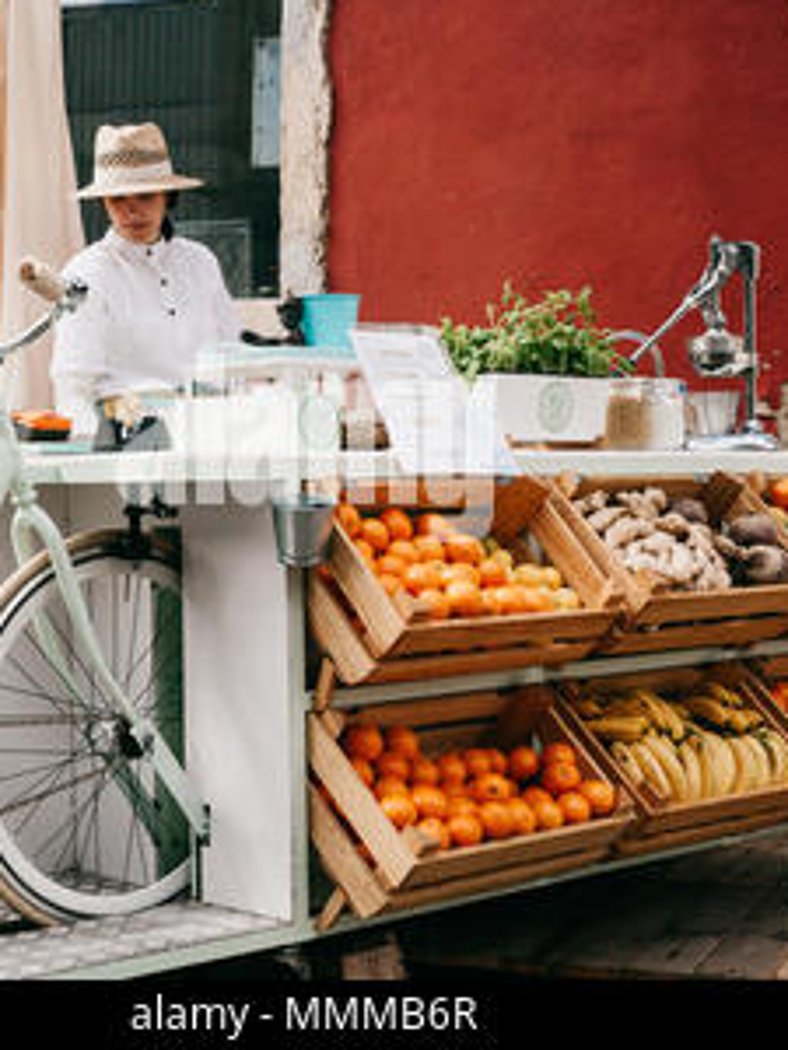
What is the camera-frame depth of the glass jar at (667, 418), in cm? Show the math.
Edges: (665, 377), (668, 451)
Real size parallel to the image plane ≈ 19.1 cm
Apparent size = √((668 − 665)² + (451 − 377)²) = 74 px
Focal length ≈ 1790 px
Depth = focal length × real size ÷ apparent size = 1790 × 19.1 ÷ 74 = 462.0 cm
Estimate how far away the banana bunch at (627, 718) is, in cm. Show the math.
Edges: (578, 715), (685, 713)
Real size parallel to the image plane ≈ 25.5 cm
Apparent size = √((685 − 578)² + (715 − 713)²) = 107 px
Depth = focal length × real size ÷ apparent size = 1790 × 25.5 ÷ 107 = 426.6 cm
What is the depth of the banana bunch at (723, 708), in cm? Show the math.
Edges: (688, 694), (762, 726)
Real size parallel to the image plane ≈ 20.1 cm
Apparent size = √((762 − 688)² + (726 − 694)²) = 81 px
Depth = focal length × real size ÷ apparent size = 1790 × 20.1 ÷ 81 = 444.2 cm
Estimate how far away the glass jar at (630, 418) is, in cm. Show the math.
Edges: (632, 379), (627, 450)
Real size parallel to the image plane ≈ 18.0 cm
Apparent size = √((632 − 627)² + (450 − 379)²) = 71 px
Depth = focal length × real size ÷ apparent size = 1790 × 18.0 ÷ 71 = 453.8 cm
